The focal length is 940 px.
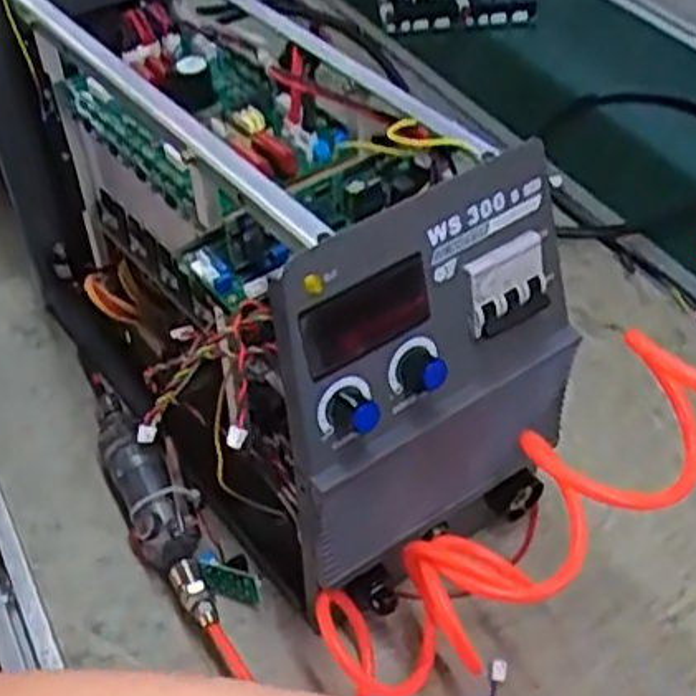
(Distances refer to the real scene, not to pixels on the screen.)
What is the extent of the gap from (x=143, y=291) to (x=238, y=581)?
29.3 centimetres

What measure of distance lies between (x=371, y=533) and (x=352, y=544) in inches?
0.54

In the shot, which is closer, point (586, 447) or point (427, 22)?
point (586, 447)

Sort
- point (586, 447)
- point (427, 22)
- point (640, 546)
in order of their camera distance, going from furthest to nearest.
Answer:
point (427, 22) > point (586, 447) > point (640, 546)

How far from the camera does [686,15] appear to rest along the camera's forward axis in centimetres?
121.7

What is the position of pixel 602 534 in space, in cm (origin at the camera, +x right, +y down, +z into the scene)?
(18.6, 13.7, 68.9)

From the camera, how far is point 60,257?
84.1 cm

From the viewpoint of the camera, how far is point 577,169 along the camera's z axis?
40.84 inches

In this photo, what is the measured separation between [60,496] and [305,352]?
13.61 inches

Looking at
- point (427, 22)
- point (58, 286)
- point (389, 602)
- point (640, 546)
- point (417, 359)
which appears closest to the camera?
point (417, 359)

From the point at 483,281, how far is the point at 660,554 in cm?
28.5

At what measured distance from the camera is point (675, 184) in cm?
96.3

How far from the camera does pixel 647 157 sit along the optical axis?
984 millimetres

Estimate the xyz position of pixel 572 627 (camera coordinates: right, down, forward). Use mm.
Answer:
(154, 191, 639)

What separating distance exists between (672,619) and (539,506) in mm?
118

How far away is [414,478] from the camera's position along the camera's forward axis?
0.567 meters

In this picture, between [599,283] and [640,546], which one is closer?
[640,546]

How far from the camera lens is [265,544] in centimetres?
73.3

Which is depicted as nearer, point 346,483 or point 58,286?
point 346,483

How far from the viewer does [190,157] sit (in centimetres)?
54.7

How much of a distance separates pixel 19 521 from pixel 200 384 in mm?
182

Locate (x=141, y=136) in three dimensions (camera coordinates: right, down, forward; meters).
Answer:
(-0.140, -0.142, 0.641)

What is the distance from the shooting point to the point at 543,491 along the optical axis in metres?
0.694
